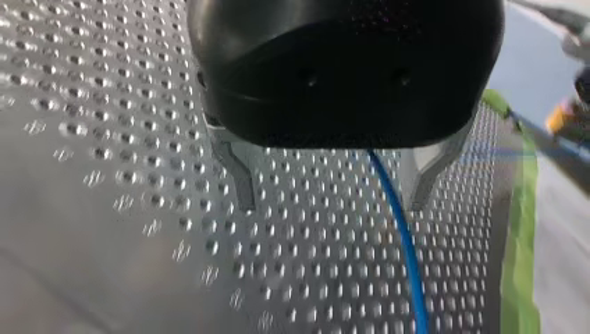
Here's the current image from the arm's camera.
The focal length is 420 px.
- How far do you reckon the surface at [319, 163] is from the surface at [436, 249]? No need to be exact. Say it as you would aloud.
- thirteen centimetres
- Give me the range from the camera to the surface at [320, 311]. No need to be exact. Say it as you would aloud.
- twenty-six centimetres
- Is it the case that the surface at [66, 145] is closer to the camera than the surface at [436, 249]?
- yes
- Which is farther out, the surface at [319, 163] or the surface at [167, 178]?
- the surface at [319, 163]
- Which of the surface at [16, 305] or the surface at [114, 139] is the shorter distance from the camera?
- the surface at [16, 305]
- What's the 3D distance the surface at [320, 311] to the surface at [66, 145]? No need to be exact. Say it as you would aloud.
- seventeen centimetres
